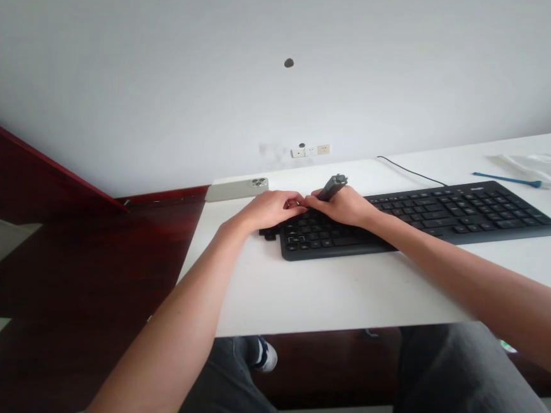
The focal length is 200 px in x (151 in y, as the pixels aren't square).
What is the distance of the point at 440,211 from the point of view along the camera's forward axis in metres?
0.334

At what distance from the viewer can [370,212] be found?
296 mm

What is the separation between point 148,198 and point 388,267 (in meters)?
2.039

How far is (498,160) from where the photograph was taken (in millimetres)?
417

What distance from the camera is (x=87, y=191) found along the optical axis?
62.89 inches

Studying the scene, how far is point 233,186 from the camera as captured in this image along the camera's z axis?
0.515m

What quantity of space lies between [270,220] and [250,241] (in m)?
0.081

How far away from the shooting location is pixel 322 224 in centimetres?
35.6

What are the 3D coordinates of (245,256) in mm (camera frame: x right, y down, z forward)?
(-51, 114, 348)

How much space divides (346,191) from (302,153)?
1.127 meters

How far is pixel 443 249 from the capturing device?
243mm

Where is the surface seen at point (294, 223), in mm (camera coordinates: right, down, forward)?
(37, 43, 376)

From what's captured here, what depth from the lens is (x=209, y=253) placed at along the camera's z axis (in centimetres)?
28.8

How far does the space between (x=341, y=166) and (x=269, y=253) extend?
348 millimetres

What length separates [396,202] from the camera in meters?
0.363

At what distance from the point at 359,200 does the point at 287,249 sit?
0.161m

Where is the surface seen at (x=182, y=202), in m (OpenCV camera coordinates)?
(-0.908, -0.052, 1.946)

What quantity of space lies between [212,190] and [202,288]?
0.332 metres
